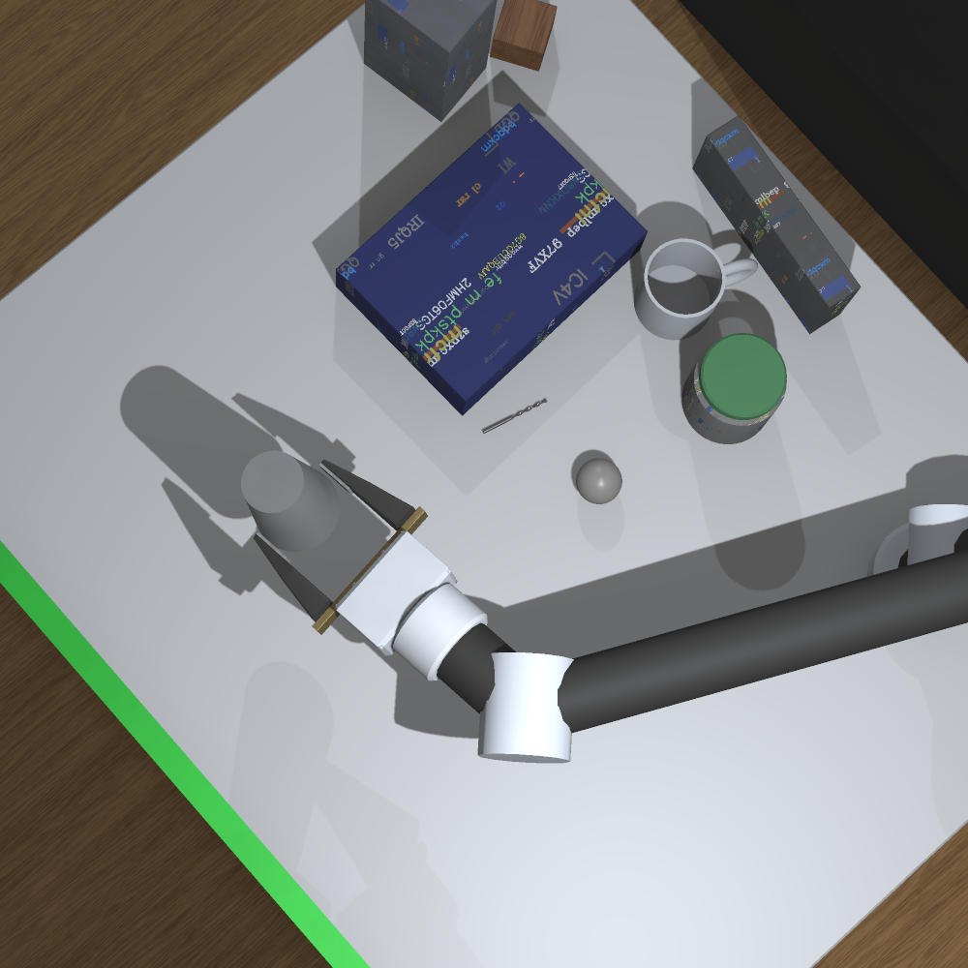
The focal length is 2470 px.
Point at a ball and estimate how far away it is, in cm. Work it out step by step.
Pixel: (598, 481)
Edges: (583, 497), (615, 464)
Apparent span = √((615 − 583)² + (497 − 464)²) = 46 px
Physical span ≈ 3.9 cm
Depth = focal length × physical span / apparent span = 2470 × 3.9 / 46 = 209.4 cm
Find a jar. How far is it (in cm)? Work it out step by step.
Pixel: (734, 388)
Edges: (698, 361), (771, 416)
Apparent span = √((771 − 698)² + (416 − 361)²) = 91 px
Physical span ≈ 7.6 cm
Depth = focal length × physical span / apparent span = 2470 × 7.6 / 91 = 206.3 cm
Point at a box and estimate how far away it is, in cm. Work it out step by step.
Pixel: (774, 225)
Edges: (709, 133), (838, 315)
Apparent span = √((838 − 709)² + (315 − 133)²) = 223 px
Physical span ≈ 19.2 cm
Depth = focal length × physical span / apparent span = 2470 × 19.2 / 223 = 212.7 cm
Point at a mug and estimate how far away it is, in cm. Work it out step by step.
Pixel: (684, 287)
Edges: (644, 325), (714, 251)
Apparent span = √((714 − 644)² + (325 − 251)²) = 102 px
Physical span ≈ 9.1 cm
Depth = focal length × physical span / apparent span = 2470 × 9.1 / 102 = 220.4 cm
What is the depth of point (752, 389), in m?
2.063
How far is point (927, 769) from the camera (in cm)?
211.4
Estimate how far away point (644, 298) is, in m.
2.122
